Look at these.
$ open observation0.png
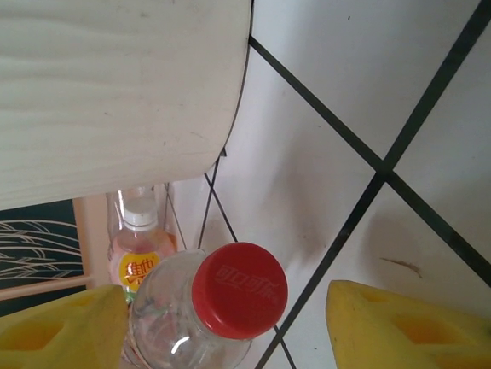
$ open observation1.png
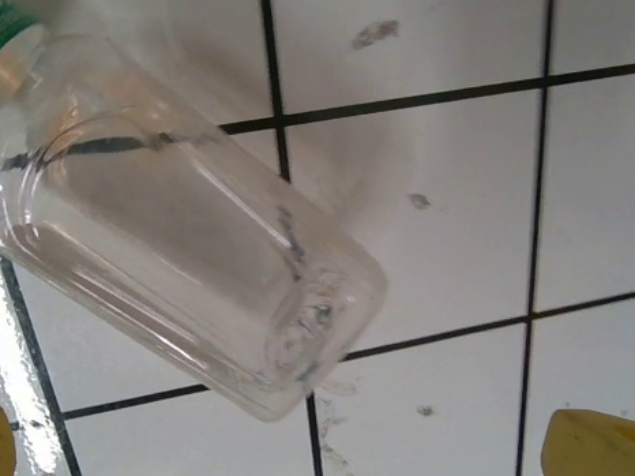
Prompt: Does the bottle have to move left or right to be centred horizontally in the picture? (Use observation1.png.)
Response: right

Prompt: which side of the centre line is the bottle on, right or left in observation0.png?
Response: left

